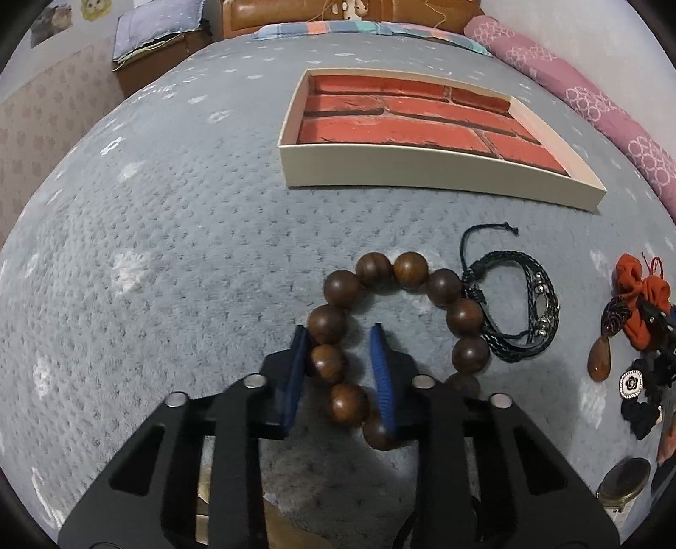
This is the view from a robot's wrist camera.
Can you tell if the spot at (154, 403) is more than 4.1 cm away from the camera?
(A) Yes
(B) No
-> A
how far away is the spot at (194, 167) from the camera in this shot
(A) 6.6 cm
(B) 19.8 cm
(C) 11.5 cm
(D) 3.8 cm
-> B
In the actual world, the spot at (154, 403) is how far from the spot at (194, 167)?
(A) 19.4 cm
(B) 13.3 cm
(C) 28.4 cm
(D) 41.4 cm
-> A
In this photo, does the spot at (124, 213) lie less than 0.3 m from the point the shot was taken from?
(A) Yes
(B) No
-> A
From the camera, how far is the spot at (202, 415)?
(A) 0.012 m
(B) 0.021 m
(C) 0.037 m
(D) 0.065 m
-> D
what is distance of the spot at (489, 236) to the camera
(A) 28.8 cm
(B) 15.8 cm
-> B
